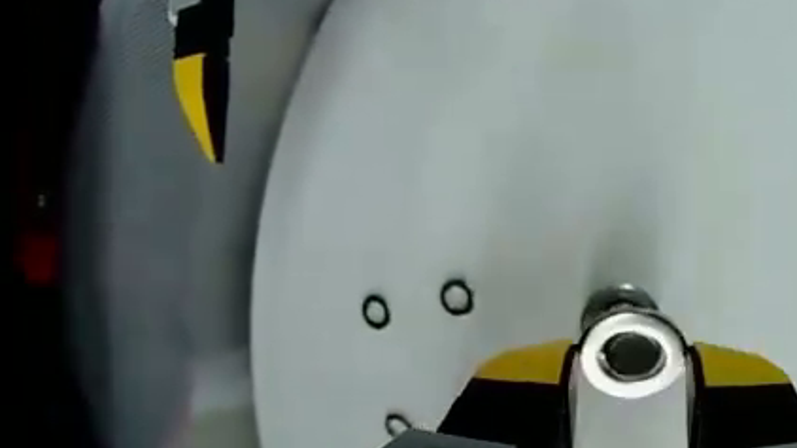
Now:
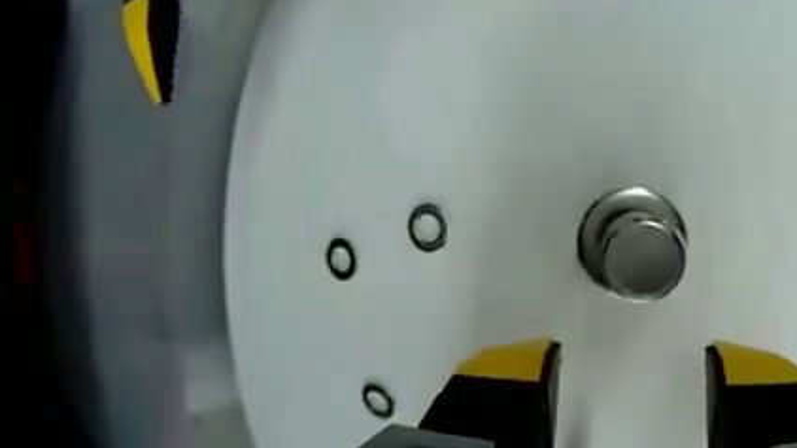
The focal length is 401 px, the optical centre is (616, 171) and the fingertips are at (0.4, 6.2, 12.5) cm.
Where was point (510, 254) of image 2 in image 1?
[524, 322]
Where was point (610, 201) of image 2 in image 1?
[607, 292]
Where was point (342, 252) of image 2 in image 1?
[377, 306]
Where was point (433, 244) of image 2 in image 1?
[462, 310]
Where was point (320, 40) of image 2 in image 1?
[357, 110]
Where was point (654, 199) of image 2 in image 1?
[642, 295]
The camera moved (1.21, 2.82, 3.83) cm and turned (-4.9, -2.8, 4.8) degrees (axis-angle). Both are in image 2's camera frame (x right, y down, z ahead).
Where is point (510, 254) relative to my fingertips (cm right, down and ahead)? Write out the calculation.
Same point in image 1: (524, 322)
Lens distortion: small
Corrected for the turn = (524, 322) rotated by (4.9, 2.8, -4.8) degrees = (558, 289)
Shift in x = 558 - 510 = 48 px
Pixels from centre = 558 - 616 = -58 px
Depth = (focal length * move right - pixels from centre * move ahead) / shift = (401 * 1.21 - (-58) * 3.83) / 48 = (485.21 - (-222.14)) / 48 = 707.35 / 48 = 14.7 cm
Right of the camera = (x - centre x) * depth / focal length = (510 - 616) * 14.7 / 401 = -3.9 cm
Down from the camera = (y - centre y) * depth / focal length = (254 - 171) * 14.7 / 401 = 3.0 cm
Offset = (right, down, depth) - fingertips = (-3.9, 3.0, 14.7) - (0.4, 6.2, 12.5) = (-4.3, -3.2, 2.2) cm
Would the fingertips close on that exact spot? no
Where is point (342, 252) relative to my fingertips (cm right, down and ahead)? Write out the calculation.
Same point in image 1: (377, 306)
Lens distortion: too large to triangulate
Depth by eye: about 14.5 cm
Right of the camera: about -12.1 cm
Down from the camera: about 3.6 cm
Offset = (right, down, depth) - fingertips = (-12.1, 3.6, 14.5) - (0.4, 6.2, 12.5) = (-12.5, -2.6, 2.0) cm
Would the fingertips close on that exact spot? no
